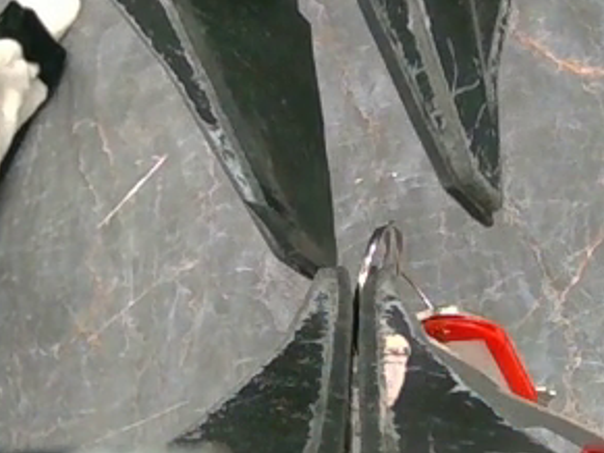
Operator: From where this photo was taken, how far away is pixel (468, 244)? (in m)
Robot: 0.510 m
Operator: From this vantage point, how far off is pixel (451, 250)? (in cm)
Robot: 51.2 cm
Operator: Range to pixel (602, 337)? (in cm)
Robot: 45.0 cm
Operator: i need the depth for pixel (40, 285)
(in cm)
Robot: 63.1 cm
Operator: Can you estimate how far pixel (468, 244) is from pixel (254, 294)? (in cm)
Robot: 13.4 cm
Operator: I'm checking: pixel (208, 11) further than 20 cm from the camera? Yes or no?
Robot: no
